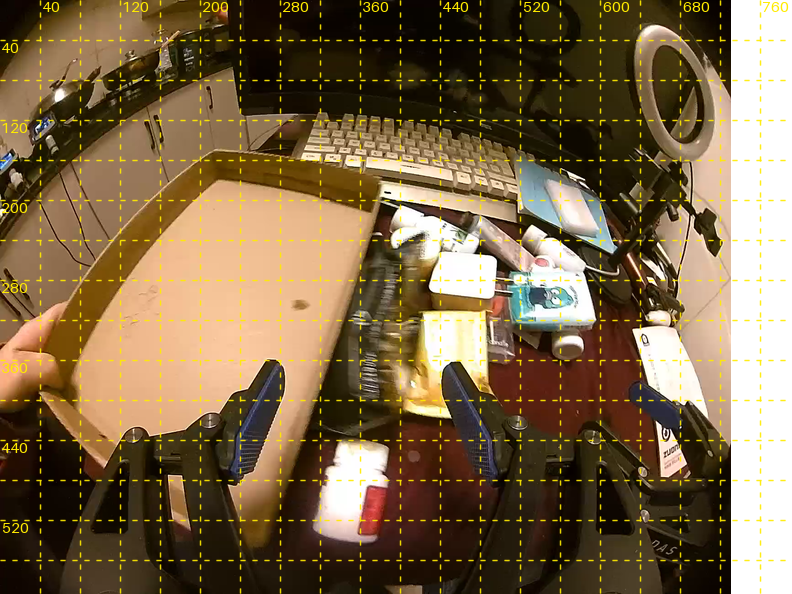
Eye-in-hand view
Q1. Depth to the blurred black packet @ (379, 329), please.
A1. 7.3 inches.

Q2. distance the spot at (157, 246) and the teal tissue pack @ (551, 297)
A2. 14.2 inches.

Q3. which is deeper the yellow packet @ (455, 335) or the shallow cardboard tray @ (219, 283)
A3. The shallow cardboard tray.

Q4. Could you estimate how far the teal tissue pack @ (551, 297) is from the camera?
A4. 7.7 inches.

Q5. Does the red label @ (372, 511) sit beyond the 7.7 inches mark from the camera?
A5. No.

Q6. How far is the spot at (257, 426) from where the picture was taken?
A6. 3.2 inches.

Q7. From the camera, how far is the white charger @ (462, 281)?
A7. 8.0 inches.

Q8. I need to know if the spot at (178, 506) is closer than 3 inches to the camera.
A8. No.

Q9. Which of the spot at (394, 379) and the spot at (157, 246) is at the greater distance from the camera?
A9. The spot at (157, 246).

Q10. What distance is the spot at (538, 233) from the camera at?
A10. 10.3 inches.

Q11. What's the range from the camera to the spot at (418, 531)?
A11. 4.9 inches.

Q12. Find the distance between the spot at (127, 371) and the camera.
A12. 6.0 inches.

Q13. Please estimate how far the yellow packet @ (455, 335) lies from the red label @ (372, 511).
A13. 4.6 inches.

